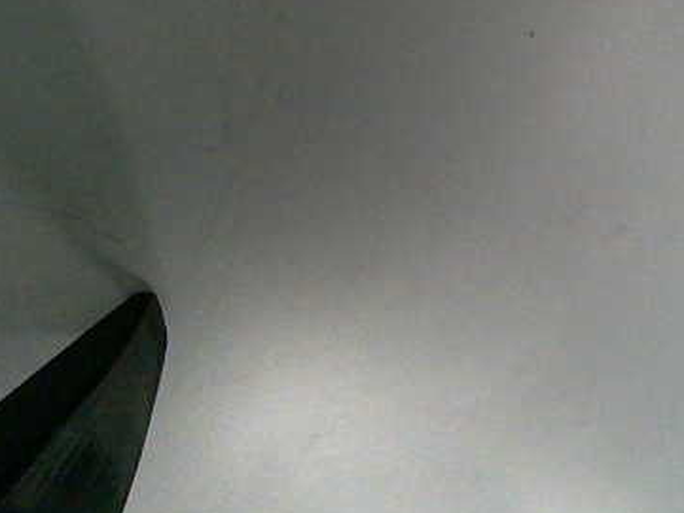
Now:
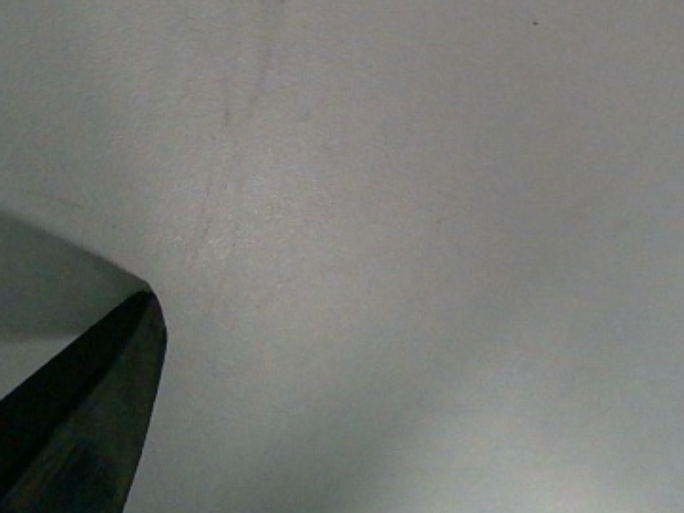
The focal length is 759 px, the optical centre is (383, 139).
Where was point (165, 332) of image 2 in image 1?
[166, 334]
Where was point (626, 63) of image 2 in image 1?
[621, 72]
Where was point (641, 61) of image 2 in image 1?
[636, 70]
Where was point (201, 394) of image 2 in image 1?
[201, 401]
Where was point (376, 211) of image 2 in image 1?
[374, 220]
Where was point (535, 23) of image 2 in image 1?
[531, 35]
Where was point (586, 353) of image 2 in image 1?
[582, 356]
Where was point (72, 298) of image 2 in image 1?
[74, 308]
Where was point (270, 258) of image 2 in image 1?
[269, 267]
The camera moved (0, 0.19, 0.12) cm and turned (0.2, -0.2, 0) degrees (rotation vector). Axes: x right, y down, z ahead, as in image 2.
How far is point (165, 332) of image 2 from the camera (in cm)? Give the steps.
Match in image 1: (166, 334)
Lens distortion: small
With the camera's turn undone = (166, 334) rotated by (-0.2, 0.2, 0) degrees = (169, 337)
Disparity in y = 337 − 332 = 5 px, too small to triangulate
Estimated depth ≈ 10.2 cm
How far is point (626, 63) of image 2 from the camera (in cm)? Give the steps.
Match in image 1: (621, 72)
Lens distortion: small
With the camera's turn undone = (621, 72) rotated by (-0.2, 0.2, 0) degrees = (624, 75)
Disparity in y = 75 − 63 = 12 px
Pixels from centre = 75 − 139 = -64 px
Depth = (focal length × move down − pixels from centre × move ahead) ÷ disparity = (759 × 0.19 − (-64) × 0.12) ÷ 12 = (144.21 − (-7.68)) ÷ 12 = 151.89 ÷ 12 = 12.7 cm
